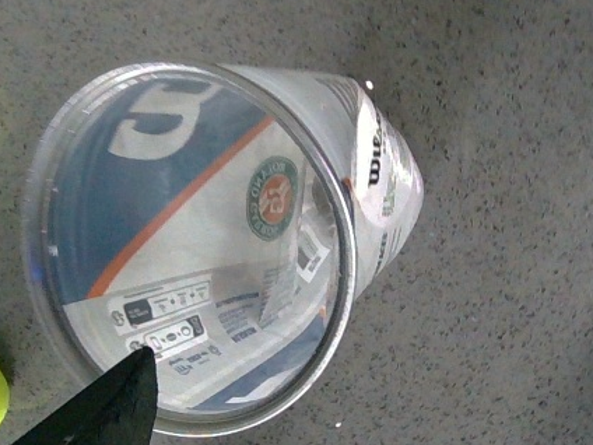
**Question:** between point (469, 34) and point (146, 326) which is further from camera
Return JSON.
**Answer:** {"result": "point (469, 34)"}

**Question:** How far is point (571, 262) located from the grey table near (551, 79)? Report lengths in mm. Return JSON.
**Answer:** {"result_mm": 94}

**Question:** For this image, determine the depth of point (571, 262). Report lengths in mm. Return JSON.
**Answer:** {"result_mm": 283}

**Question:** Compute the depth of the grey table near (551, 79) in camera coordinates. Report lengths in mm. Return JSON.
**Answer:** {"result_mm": 279}

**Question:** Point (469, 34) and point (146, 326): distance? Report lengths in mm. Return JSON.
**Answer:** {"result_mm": 225}

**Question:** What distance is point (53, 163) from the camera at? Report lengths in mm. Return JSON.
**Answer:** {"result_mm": 126}

